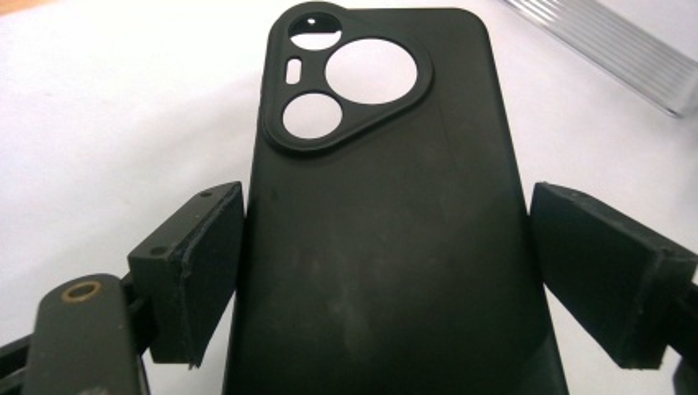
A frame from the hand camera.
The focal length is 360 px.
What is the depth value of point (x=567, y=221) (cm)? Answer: 8.1 centimetres.
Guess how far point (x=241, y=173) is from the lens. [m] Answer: 0.189 metres.
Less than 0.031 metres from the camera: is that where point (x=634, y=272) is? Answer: Nope.
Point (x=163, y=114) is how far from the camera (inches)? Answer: 7.8 inches.
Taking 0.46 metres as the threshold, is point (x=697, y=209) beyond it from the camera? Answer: Nope.
